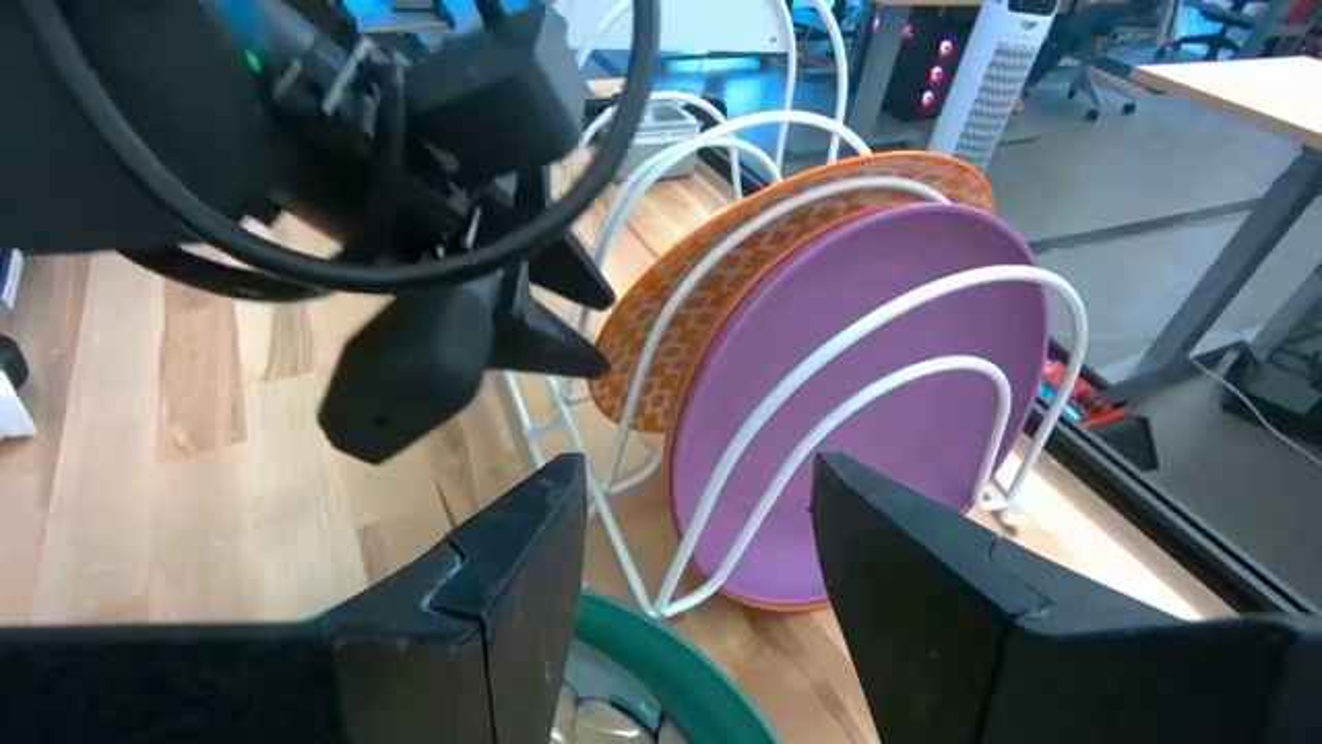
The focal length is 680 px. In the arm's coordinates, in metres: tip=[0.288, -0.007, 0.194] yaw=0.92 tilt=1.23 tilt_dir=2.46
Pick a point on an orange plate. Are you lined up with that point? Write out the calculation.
Orange plate: at (775, 246)
Where the gripper would land, going straight down: below the picture
Offset right in the picture ~ 0.037 m
Offset up in the picture ~ 0.154 m
Picture right, in the arm's axes = (cos(yaw), sin(yaw)) = (cos(0.92), sin(0.92)) = (0.606, 0.796)
Picture up, in the arm's axes = (-sin(yaw), cos(yaw)) = (-0.796, 0.606)
Move = offset right * picture right + offset up * picture up = 0.037 * (0.606, 0.796) + 0.154 * (-0.796, 0.606) = (-0.100, 0.123) m
Goal = tip + move = (0.288, -0.007) + (-0.100, 0.123) = (0.188, 0.116) m
Distance to move = sqrt((-0.100)**2 + 0.123**2) = 0.159 m
Lined up (within 0.02 m)? 0.159 >= 0.02, so no
